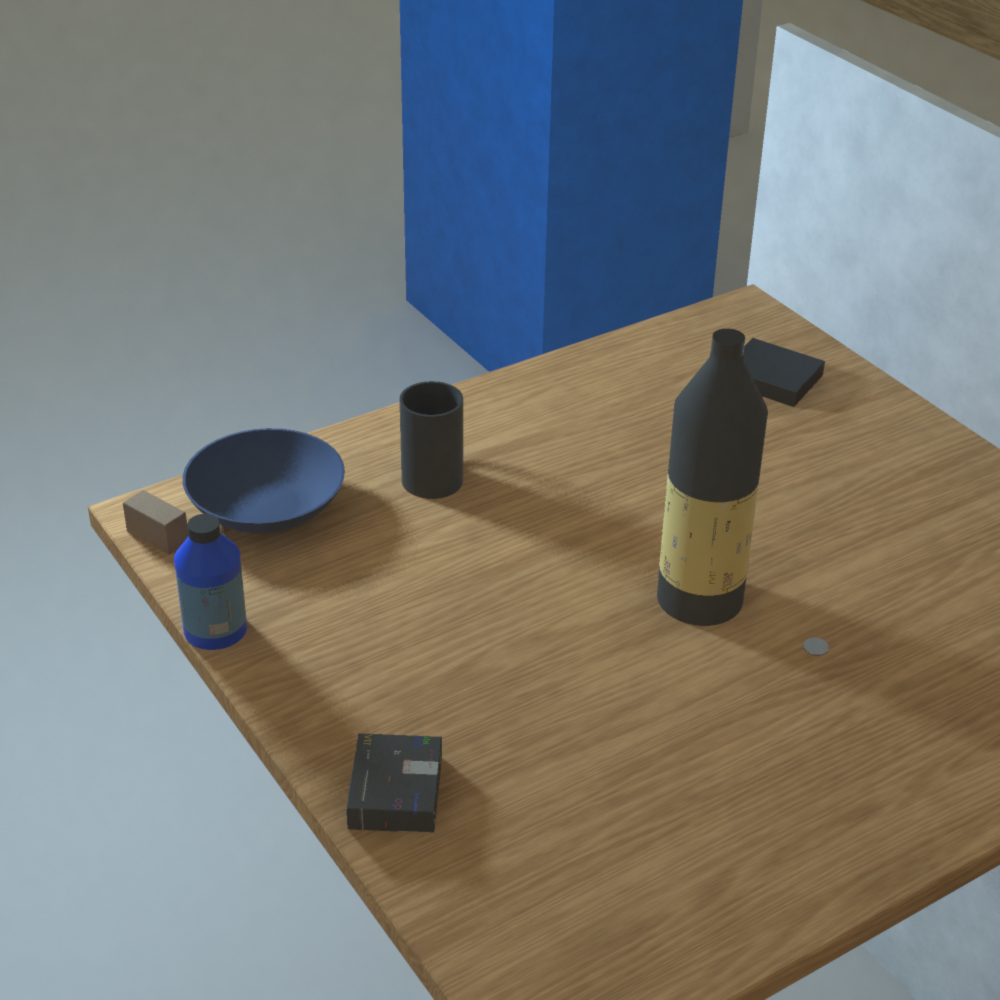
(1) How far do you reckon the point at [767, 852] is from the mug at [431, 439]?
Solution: It's about 0.59m.
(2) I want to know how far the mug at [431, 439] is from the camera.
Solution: Its depth is about 1.81m.
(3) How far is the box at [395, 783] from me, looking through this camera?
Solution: 1.49m, roughly.
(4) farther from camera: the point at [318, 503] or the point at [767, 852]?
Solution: The point at [318, 503] is farther.
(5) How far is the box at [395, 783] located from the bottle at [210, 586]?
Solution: Roughly 0.28m in a straight line.
